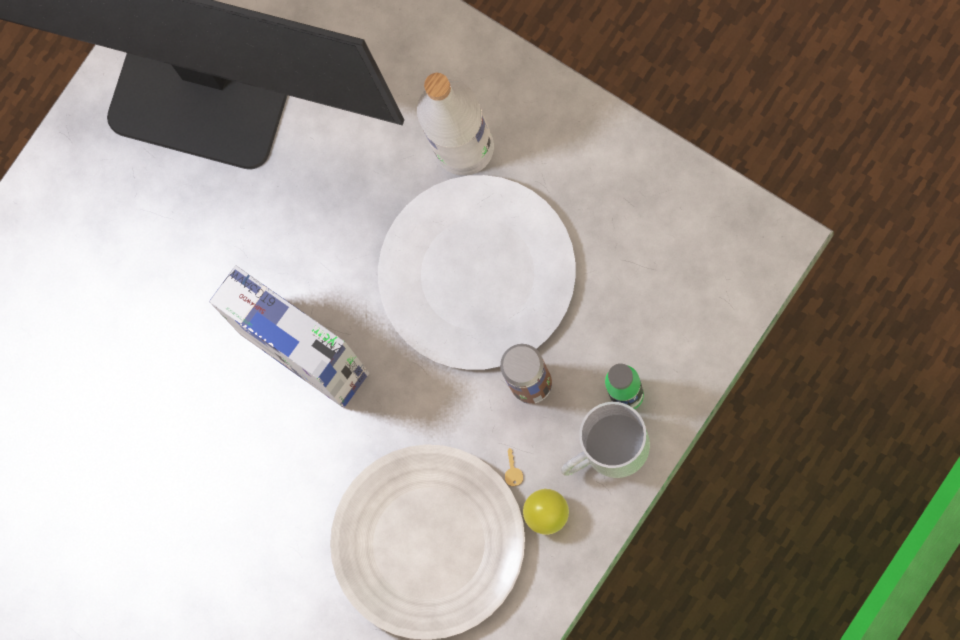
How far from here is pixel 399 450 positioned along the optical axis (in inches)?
160.44

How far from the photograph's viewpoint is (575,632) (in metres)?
4.908

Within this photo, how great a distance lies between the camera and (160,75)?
421.8 cm

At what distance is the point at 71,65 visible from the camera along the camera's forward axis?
16.952 feet

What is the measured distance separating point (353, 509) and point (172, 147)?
532mm

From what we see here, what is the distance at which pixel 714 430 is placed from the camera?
494.6 cm

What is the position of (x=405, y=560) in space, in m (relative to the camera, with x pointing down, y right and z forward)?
(0.300, -0.093, 4.067)

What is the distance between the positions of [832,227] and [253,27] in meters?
1.477

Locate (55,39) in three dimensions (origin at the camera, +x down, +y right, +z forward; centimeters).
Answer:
(-44.6, -67.5, 517.8)

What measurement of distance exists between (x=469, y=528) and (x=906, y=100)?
4.283ft

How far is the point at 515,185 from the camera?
162.69 inches

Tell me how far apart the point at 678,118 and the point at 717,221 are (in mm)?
952

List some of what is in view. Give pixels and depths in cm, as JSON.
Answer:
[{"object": "box", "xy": [289, 336], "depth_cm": 392.1}, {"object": "plate", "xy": [427, 542], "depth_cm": 406.8}]

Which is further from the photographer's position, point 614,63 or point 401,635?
point 614,63

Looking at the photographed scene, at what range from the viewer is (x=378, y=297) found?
414.0cm

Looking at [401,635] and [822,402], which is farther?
[822,402]

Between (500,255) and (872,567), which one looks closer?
(500,255)

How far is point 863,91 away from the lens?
5.023 metres
